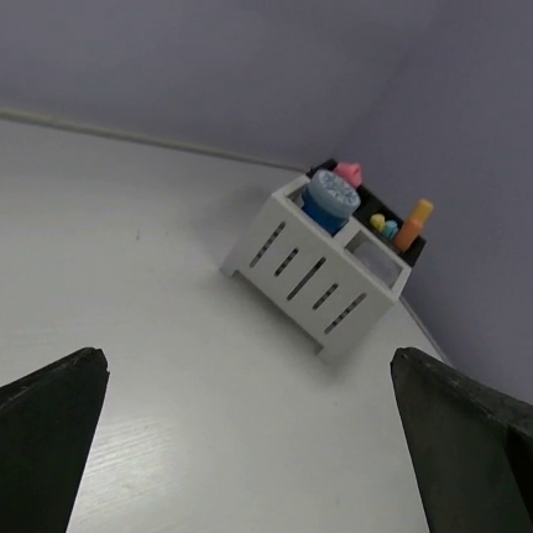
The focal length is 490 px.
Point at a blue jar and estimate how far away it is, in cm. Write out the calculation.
Location: (330, 200)
Endpoints: (308, 185), (349, 216)
Size in the image = √((349 − 308)² + (216 − 185)²) = 51 px
Real size ≈ 6.0 cm
Distance from the camera = focal length × real size / size in the image = 490 × 6.0 / 51 = 57.6 cm
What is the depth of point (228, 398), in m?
0.50
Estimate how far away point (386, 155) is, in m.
0.92
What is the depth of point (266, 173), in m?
0.87
